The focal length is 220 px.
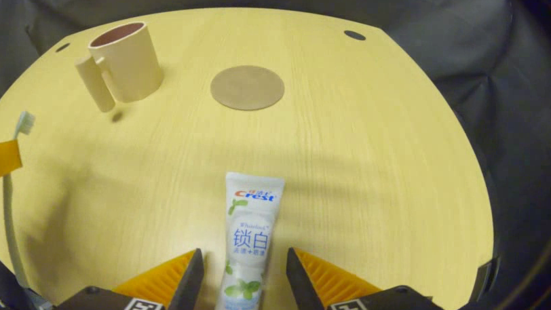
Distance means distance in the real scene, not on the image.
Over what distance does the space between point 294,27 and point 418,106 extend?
1.024 ft

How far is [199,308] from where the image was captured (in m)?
0.12

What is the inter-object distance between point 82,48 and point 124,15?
24.7cm

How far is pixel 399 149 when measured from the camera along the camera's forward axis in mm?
230

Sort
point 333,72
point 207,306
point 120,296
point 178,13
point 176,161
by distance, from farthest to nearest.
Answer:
point 178,13 > point 333,72 > point 176,161 > point 207,306 > point 120,296

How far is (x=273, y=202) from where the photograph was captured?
16.3 cm

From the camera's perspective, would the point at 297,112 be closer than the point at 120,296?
No

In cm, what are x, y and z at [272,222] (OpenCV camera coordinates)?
(-0.1, 5.5, 15.3)

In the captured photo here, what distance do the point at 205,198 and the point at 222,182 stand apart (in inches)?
0.86

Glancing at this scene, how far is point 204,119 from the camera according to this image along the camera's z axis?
0.22 metres

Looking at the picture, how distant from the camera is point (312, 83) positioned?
278 millimetres

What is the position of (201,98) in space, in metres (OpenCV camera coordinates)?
(-0.087, -0.077, 0.241)

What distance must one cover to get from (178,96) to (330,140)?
18.6 cm

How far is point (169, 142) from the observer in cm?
20.0

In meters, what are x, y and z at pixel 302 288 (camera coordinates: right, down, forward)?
(0.017, 0.081, 0.096)

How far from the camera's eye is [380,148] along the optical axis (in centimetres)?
22.6

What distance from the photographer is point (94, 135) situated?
7.56 inches

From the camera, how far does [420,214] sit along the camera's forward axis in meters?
0.18

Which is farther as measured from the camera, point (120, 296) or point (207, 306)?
point (207, 306)

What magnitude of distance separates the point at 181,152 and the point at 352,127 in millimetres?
186

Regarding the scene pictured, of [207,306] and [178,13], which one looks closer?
[207,306]

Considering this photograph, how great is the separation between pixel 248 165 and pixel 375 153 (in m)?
0.14

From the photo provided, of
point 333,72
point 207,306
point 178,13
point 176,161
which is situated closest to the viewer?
point 207,306
